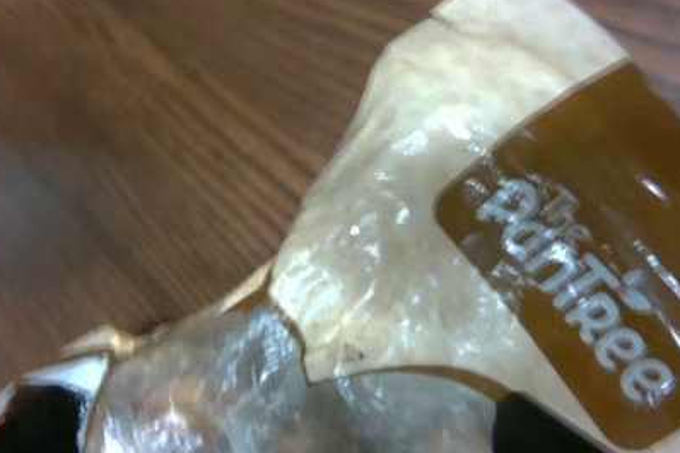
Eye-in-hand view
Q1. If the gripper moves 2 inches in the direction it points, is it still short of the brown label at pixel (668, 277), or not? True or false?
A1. False

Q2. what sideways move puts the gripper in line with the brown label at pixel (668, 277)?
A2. Right by 78 millimetres

